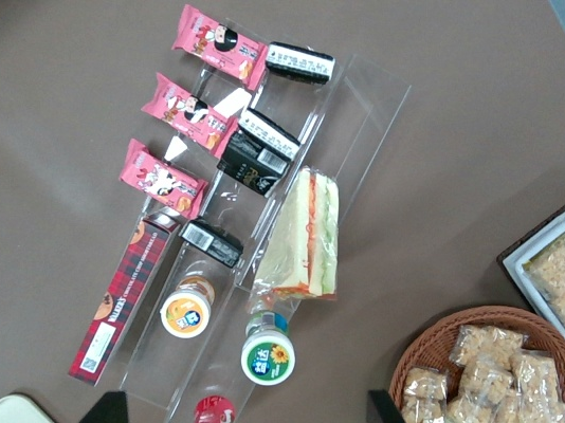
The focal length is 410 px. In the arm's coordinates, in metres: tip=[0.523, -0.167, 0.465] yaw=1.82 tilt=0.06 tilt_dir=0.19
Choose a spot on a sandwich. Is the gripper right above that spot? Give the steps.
Sandwich: pixel (298, 263)
Going straight down, the gripper lands at: (269, 253)
Gap right in the image: about 0.028 m
Gap up in the image: about 0.001 m
Image right, in the arm's axes = (cos(yaw), sin(yaw)) = (cos(1.82), sin(1.82)) = (-0.247, 0.969)
Image up, in the arm's axes = (-sin(yaw), cos(yaw)) = (-0.969, -0.247)
Move = gap right * image right + gap up * image up = 0.028 * (-0.247, 0.969) + 0.001 * (-0.969, -0.247) = (-0.008, 0.027) m
New position = tip + move = (0.523, -0.167) + (-0.008, 0.027) = (0.515, -0.140) m
Distance to move = sqrt((-0.008)^2 + 0.027^2) = 0.028 m
Lined up (within 0.02 m)? 0.028 >= 0.02, so no
